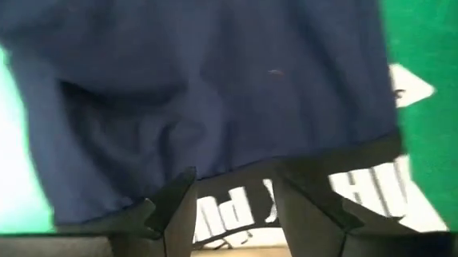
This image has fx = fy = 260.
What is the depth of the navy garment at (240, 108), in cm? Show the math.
Real size ≈ 20.2 cm
Opposite edges: (26, 108), (395, 108)
Size in the image = 395 − 26 = 369 px
Distance from the camera = focal length × real size ÷ size in the image = 260 × 20.2 ÷ 369 = 14.2 cm
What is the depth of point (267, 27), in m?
0.132
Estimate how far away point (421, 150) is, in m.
0.156
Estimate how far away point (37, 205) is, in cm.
16.0
